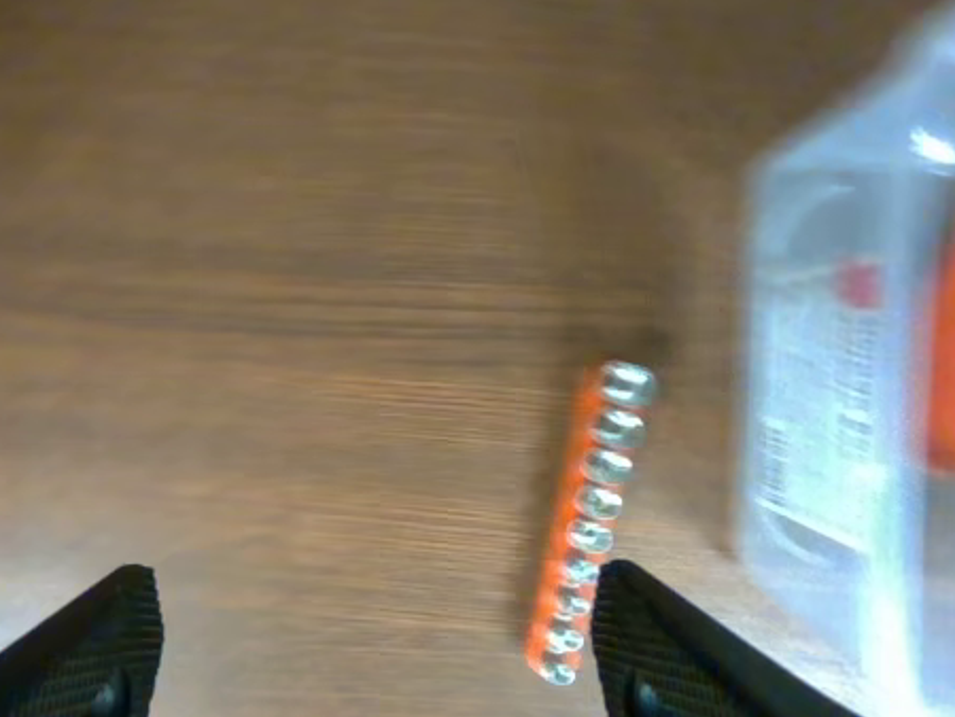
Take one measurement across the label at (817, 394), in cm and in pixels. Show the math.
Actual size ≈ 9.3 cm
Endpoints: (816, 530), (819, 269)
Size in pixels = √((819 - 816)² + (530 - 269)²) = 261 px
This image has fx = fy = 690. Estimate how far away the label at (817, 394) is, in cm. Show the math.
Distance from the camera = focal length × actual size / size in pixels = 690 × 9.3 / 261 = 24.6 cm
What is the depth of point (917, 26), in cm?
26.4
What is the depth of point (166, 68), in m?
0.269
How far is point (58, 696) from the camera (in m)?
0.067
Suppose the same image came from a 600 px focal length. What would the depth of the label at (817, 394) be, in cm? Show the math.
Distance from the camera = focal length × actual size / size in pixels = 600 × 9.3 / 261 = 21.4 cm
